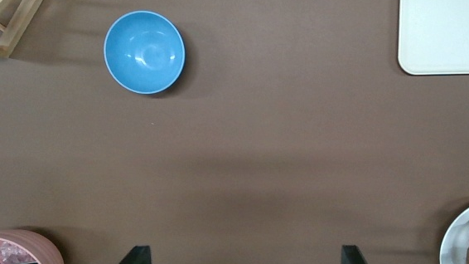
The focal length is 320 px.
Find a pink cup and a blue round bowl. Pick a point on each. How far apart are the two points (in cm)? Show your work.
Pink cup: pixel (51, 258), depth ≈ 57.1 cm
Blue round bowl: pixel (144, 52), depth ≈ 57.0 cm
Gap in the image plane ≈ 40.5 cm
Depth gap = 57.1 − 57.0 = 0.1 cm
Distance = √(gap in the image plane² + depth gap²) = √(40.5² + 0.1²) = 40.5 cm
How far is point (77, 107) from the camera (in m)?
0.593
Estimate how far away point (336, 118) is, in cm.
59.2
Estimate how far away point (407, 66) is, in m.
0.575
